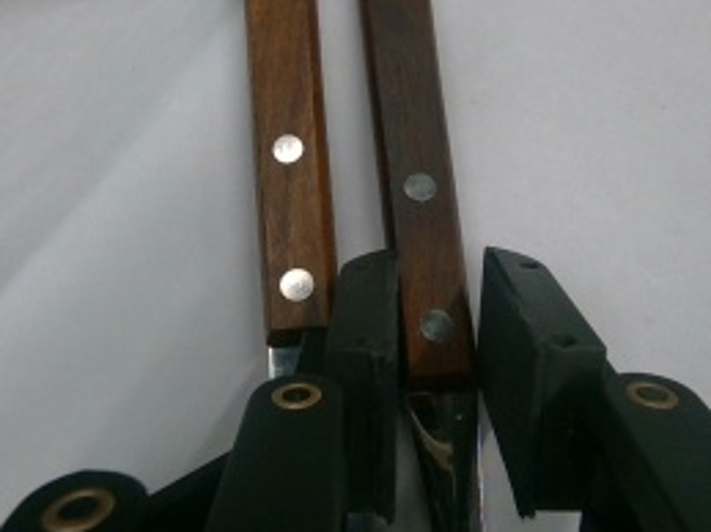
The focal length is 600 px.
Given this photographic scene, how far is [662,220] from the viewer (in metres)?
0.12

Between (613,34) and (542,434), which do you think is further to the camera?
(613,34)

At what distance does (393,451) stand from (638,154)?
8.5 centimetres

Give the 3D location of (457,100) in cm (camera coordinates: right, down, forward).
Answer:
(2.2, -3.6, 12.8)

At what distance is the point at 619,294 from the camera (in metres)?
0.11

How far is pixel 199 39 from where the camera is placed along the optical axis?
0.449 ft

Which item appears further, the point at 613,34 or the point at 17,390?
the point at 613,34

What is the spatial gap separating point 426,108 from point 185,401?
0.07 meters

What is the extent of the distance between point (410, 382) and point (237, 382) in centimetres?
3.7

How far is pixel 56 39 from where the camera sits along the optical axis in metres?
0.14

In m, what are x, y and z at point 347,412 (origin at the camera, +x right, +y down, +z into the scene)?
(-0.001, 0.017, 0.071)

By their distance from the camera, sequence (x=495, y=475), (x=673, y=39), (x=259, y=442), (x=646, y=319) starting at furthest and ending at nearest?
(x=673, y=39)
(x=646, y=319)
(x=495, y=475)
(x=259, y=442)

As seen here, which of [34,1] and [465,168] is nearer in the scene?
[465,168]

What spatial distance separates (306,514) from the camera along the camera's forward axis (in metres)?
0.05

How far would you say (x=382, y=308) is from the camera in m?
0.08

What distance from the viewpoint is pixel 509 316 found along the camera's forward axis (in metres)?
0.08

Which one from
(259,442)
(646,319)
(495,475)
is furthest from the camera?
(646,319)

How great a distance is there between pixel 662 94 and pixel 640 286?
0.05m

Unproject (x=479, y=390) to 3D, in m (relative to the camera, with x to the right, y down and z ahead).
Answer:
(0.019, 0.019, 0.088)

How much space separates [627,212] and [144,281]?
0.10 metres

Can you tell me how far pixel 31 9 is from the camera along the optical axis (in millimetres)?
142

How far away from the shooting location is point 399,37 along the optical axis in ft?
0.35

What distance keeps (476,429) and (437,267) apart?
25mm
